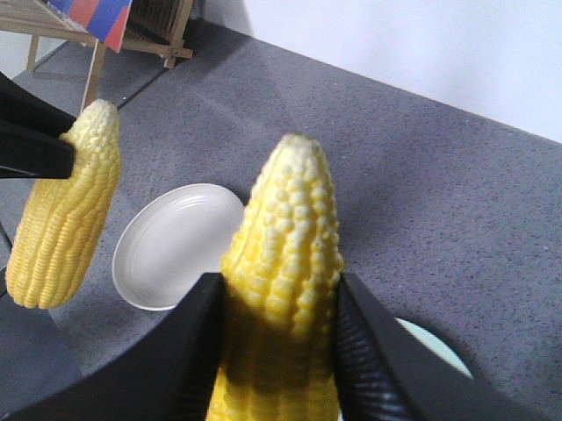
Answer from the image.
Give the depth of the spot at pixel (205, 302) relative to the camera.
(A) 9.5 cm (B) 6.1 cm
A
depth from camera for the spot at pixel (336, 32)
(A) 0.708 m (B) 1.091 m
A
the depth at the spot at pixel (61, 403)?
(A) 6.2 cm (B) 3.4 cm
A
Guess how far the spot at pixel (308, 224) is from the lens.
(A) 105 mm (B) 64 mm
A
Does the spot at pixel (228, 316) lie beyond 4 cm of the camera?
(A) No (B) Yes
B
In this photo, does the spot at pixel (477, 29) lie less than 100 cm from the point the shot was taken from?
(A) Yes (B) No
A
